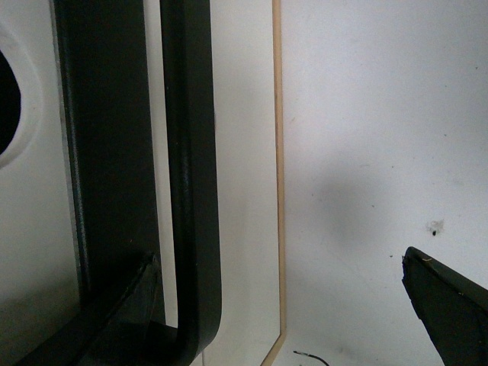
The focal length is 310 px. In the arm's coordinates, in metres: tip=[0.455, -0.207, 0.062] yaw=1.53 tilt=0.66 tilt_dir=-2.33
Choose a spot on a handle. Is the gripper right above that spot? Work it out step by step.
Handle: at (191, 190)
Spot straight below the gripper: (348, 202)
Error right in the picture ≈ -0.012 m
Error up in the picture ≈ 0.023 m
Picture right, in the arm's axes = (cos(yaw), sin(yaw)) = (cos(1.53), sin(1.53)) = (0.041, 0.999)
Picture up, in the arm's axes = (-sin(yaw), cos(yaw)) = (-0.999, 0.041)
Move = error right × picture right + error up × picture up = -0.012 × (0.041, 0.999) + 0.023 × (-0.999, 0.041) = (-0.023, -0.011) m
New position = tip + move = (0.455, -0.207) + (-0.023, -0.011) = (0.432, -0.218) m
Length of the move = √((-0.023)² + (-0.011)²) = 0.025 m
Lined up (within 0.02 m)? 0.025 ≥ 0.02, so no
